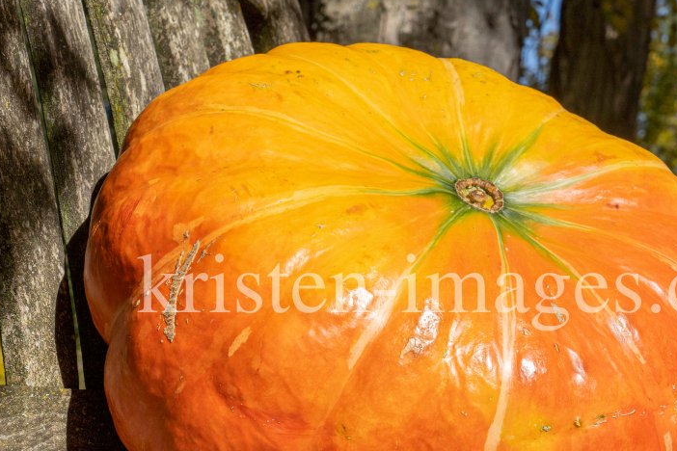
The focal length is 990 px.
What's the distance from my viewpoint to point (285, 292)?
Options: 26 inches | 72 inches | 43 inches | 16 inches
26 inches
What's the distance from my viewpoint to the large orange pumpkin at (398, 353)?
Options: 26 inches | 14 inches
26 inches
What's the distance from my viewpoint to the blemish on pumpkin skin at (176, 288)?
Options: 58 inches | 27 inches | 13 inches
27 inches
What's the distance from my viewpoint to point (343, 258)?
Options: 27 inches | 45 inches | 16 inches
27 inches
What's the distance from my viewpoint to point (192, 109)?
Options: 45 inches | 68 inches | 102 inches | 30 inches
30 inches
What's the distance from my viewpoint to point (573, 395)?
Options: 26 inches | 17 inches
26 inches
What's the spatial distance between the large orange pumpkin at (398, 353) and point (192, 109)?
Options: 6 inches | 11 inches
11 inches
